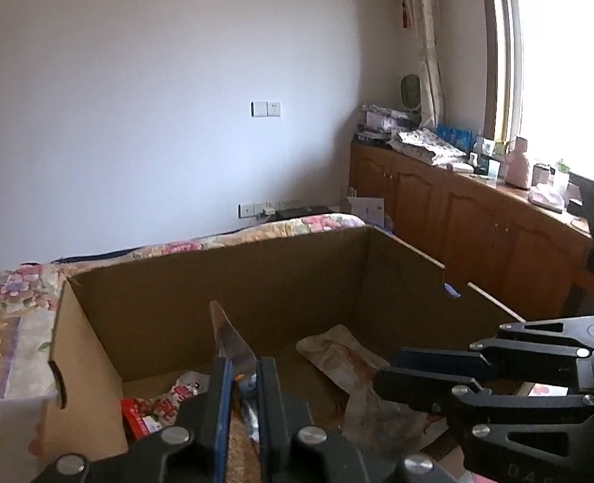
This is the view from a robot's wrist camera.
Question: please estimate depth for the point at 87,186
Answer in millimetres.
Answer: Maybe 1539 millimetres.

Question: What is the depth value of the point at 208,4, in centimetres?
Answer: It's about 146 centimetres away.

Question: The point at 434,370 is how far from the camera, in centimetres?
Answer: Approximately 16 centimetres.

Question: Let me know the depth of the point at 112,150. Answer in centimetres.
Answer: Depth: 154 centimetres.

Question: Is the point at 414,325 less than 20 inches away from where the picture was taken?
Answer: Yes.

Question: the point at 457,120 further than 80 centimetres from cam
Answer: Yes.

